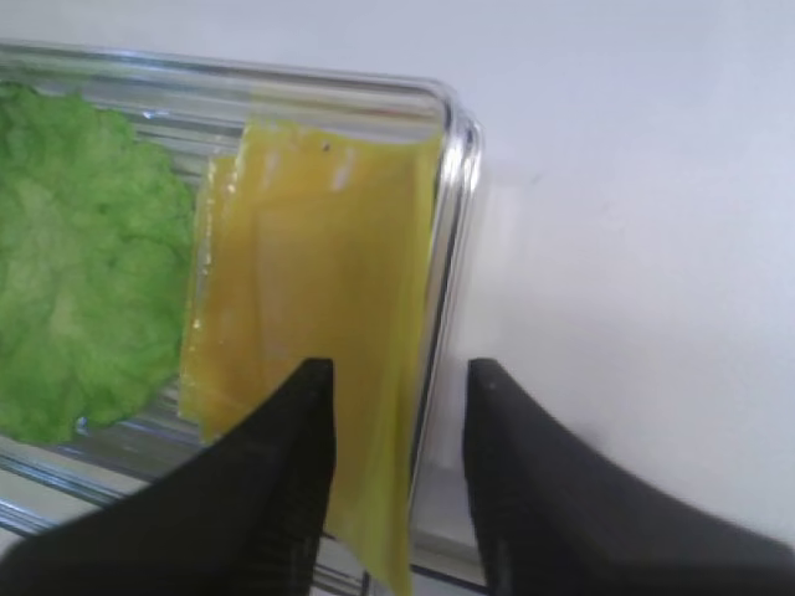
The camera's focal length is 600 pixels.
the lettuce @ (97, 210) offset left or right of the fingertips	10.0 centimetres left
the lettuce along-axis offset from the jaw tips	9.5 centimetres
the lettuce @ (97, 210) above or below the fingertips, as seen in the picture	Above
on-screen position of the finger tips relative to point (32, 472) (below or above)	Above
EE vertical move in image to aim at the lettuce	Up
